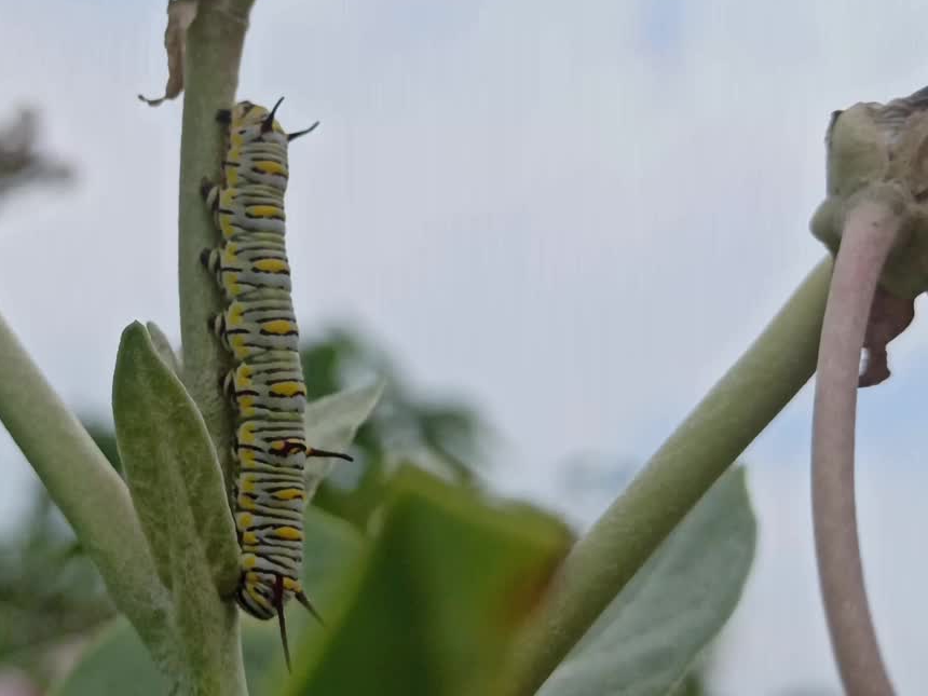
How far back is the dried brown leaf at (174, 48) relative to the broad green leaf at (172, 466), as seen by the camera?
2.3 cm
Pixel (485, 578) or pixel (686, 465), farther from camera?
pixel (686, 465)
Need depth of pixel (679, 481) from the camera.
14.6 cm
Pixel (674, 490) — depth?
14.6 cm
